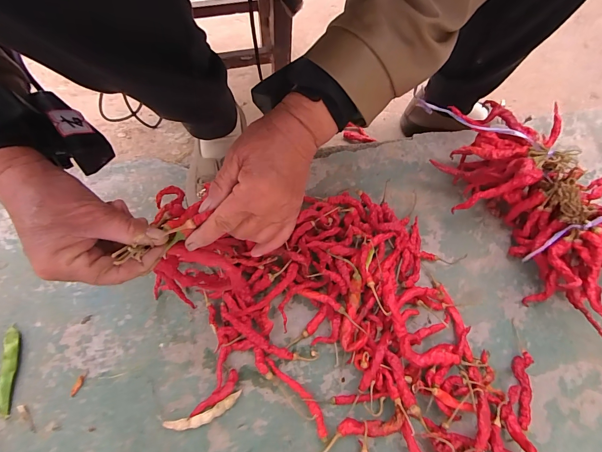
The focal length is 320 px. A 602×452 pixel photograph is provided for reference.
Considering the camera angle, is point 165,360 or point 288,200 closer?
point 288,200

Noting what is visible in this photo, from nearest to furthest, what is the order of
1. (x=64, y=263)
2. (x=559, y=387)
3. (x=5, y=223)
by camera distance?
(x=64, y=263)
(x=559, y=387)
(x=5, y=223)

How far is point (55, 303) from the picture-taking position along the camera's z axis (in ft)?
1.30

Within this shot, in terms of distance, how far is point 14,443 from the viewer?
1.110 feet

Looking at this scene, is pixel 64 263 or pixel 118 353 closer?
pixel 64 263

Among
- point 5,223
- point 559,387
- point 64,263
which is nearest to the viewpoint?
point 64,263

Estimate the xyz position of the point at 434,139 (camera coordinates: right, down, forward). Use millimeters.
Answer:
(205, -134, 490)

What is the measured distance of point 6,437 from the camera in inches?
13.40

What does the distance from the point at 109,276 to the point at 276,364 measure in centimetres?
21.9

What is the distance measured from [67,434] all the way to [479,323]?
487mm

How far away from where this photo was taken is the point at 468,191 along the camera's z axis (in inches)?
17.51

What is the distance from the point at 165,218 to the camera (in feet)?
0.85

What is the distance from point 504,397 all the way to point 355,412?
0.534ft

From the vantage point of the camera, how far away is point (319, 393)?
1.166ft

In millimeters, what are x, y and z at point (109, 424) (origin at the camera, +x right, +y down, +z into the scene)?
(-212, 219, 347)

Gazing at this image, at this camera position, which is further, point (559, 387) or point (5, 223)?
point (5, 223)

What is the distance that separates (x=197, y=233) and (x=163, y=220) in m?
0.04

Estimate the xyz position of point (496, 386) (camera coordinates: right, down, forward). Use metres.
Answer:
(0.217, 0.178, 0.352)

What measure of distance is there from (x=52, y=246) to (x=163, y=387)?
23.0 cm

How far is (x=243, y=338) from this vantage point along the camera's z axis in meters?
0.36

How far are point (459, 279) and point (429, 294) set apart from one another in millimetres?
57

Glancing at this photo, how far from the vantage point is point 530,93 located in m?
0.68

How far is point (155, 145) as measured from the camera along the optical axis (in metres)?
0.58
